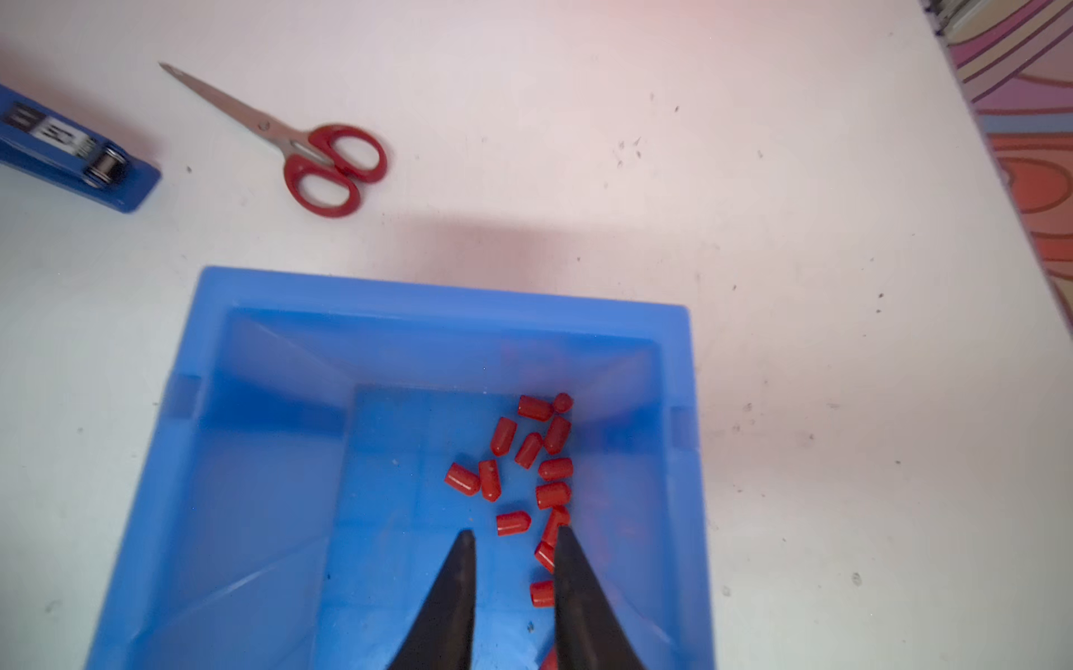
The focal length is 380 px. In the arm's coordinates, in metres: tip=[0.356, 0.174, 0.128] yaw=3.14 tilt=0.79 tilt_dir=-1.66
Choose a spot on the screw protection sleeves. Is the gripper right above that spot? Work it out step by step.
Screw protection sleeves: at (554, 496)
Going straight down, the gripper lands at: (501, 505)
Gap right in the image ~ 0.029 m
Gap up in the image ~ 0.005 m
Image right, in the arm's axes = (cos(yaw), sin(yaw)) = (cos(3.14), sin(3.14)) = (-1.000, 0.002)
Image up, in the arm's axes = (-sin(yaw), cos(yaw)) = (-0.002, -1.000)
Move = gap right * image right + gap up * image up = 0.029 * (-1.000, 0.002) + 0.005 * (-0.002, -1.000) = (-0.029, -0.005) m
Target = tip + move = (0.356, 0.174) + (-0.029, -0.005) = (0.327, 0.169) m
Length of the move = sqrt((-0.029)**2 + (-0.005)**2) = 0.029 m
Lined up (within 0.02 m)? 0.029 >= 0.02, so no
